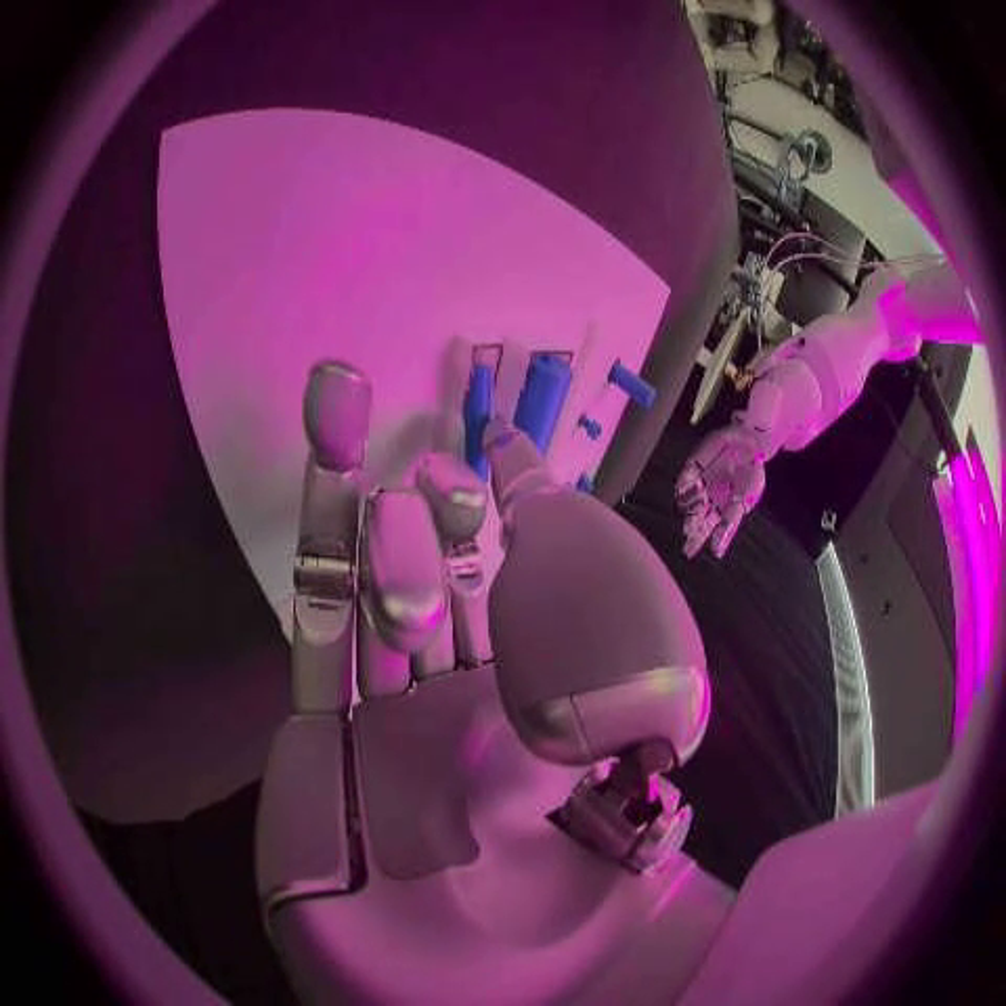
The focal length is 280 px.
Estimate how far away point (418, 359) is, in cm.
12.2
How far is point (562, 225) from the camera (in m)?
0.128
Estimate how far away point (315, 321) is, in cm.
8.2
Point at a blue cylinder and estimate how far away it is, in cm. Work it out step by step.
Pixel: (545, 386)
Opposite edges: (521, 394), (561, 408)
Apparent span = √((561 - 521)² + (408 - 394)²) = 42 px
Physical span ≈ 2.4 cm
Distance = focal length × physical span / apparent span = 280 × 2.4 / 42 = 16.0 cm
